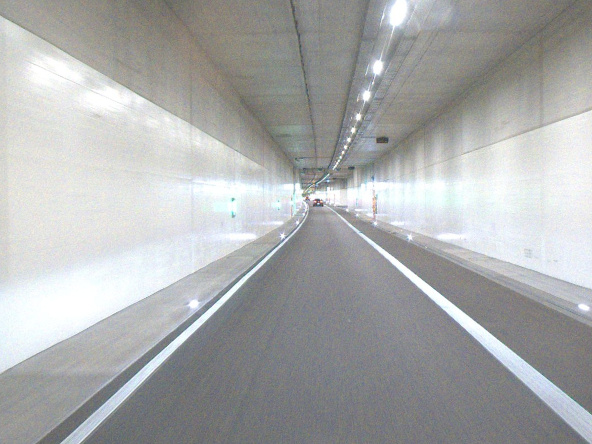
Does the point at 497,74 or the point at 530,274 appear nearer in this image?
the point at 530,274

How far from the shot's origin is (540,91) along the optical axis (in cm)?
1704

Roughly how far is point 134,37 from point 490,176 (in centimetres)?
1298

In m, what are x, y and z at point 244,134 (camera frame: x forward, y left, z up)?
(28.00, 1.82, 2.92)

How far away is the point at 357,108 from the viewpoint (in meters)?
30.4

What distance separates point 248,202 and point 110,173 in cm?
1853

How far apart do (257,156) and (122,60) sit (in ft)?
72.5

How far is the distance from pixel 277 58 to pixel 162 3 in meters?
6.16

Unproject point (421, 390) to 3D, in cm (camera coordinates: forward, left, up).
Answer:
(666, -105, -134)

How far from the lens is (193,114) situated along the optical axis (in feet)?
56.3

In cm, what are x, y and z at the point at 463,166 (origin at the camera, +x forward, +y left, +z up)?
(2666, -564, 178)

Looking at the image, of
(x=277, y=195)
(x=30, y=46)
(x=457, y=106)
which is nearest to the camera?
(x=30, y=46)

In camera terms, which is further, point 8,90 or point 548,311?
point 548,311

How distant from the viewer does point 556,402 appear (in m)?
6.31

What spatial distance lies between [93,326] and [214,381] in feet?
11.1

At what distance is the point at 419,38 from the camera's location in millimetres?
17094

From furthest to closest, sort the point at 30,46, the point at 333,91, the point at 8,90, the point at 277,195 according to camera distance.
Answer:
the point at 277,195
the point at 333,91
the point at 30,46
the point at 8,90

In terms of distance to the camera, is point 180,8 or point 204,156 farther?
point 204,156

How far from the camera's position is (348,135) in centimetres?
4258

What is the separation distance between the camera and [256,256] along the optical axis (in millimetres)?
22856

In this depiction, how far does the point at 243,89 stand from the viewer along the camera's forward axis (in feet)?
81.8

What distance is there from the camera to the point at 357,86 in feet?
77.6

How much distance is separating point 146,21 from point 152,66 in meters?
0.73
